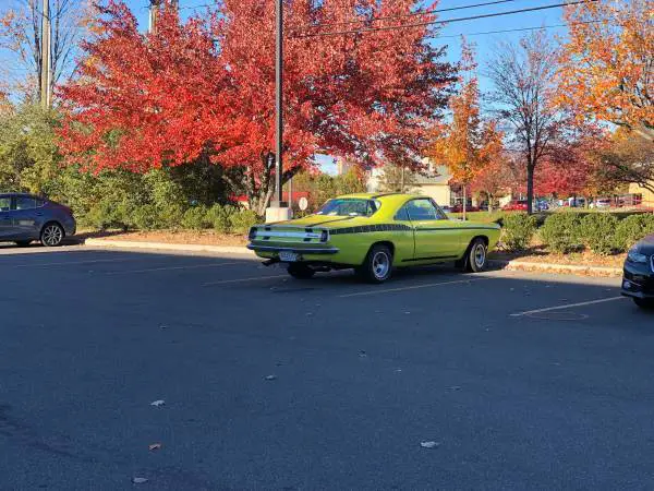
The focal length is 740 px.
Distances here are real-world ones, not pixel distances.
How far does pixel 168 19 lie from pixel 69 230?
6955 millimetres

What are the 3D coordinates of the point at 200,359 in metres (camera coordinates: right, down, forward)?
(-1.18, 1.06, 6.89)

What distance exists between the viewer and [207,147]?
23.2 metres

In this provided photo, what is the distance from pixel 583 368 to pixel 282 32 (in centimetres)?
1542

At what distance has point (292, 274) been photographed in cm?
1377

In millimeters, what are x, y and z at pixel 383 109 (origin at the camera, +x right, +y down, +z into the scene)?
(1663, -4020, 21969)

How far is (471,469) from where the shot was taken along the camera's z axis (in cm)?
416

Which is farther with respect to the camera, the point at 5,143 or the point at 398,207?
the point at 5,143

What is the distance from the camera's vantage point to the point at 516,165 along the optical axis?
5175cm

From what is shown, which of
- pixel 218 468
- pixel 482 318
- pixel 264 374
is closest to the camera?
pixel 218 468

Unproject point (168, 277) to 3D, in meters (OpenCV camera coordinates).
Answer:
(-2.91, 0.59, 13.62)

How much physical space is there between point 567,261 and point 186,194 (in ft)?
50.2

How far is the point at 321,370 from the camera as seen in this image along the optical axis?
21.3 feet

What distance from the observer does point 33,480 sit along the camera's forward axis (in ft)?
13.2

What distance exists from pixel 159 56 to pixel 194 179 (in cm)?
595

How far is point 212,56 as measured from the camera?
22.0 metres

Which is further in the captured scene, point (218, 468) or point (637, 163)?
point (637, 163)

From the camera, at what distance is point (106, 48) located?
22953 mm

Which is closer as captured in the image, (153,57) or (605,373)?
(605,373)

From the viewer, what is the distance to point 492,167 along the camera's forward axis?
60906mm

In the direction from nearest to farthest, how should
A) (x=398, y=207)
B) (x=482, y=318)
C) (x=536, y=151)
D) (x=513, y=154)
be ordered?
(x=482, y=318)
(x=398, y=207)
(x=536, y=151)
(x=513, y=154)

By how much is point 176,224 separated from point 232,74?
5538mm

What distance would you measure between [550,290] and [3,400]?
892 cm
